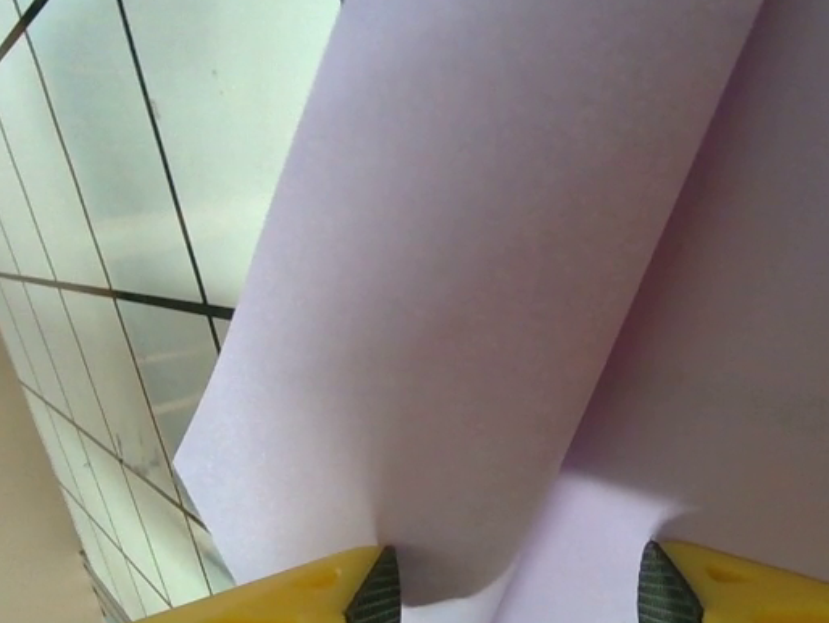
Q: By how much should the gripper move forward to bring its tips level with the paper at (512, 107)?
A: 0.010m
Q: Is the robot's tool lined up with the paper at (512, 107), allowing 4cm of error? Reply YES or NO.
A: NO
